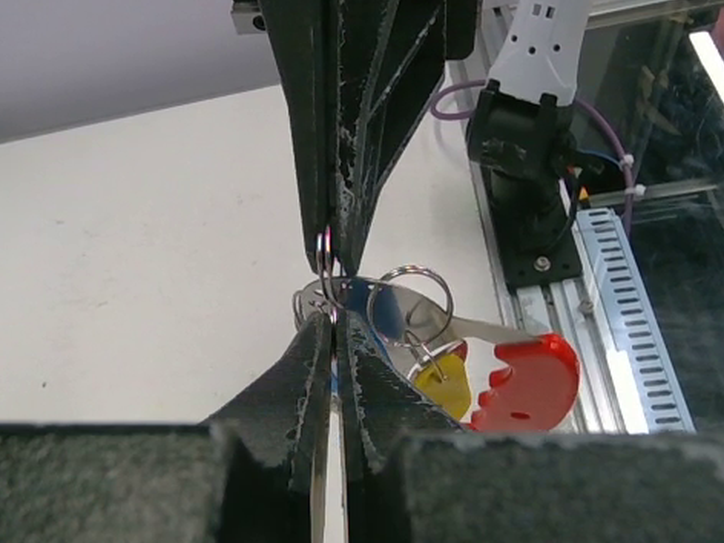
- What is the distance between the camera and pixel (543, 0)?
- 44.6 centimetres
- Range to pixel (91, 77)?
- 79.9 centimetres
- Please tell me the depth of pixel (154, 283) as seen from the camera.
- 64.7 centimetres
- Can you tell how far pixel (672, 318) is from the camera?
- 52.2 centimetres
- Out of pixel (125, 402) and pixel (272, 404), which is closer in?
- Pixel (272, 404)
- what is distance of pixel (445, 264) to the camera
- 59.0 centimetres
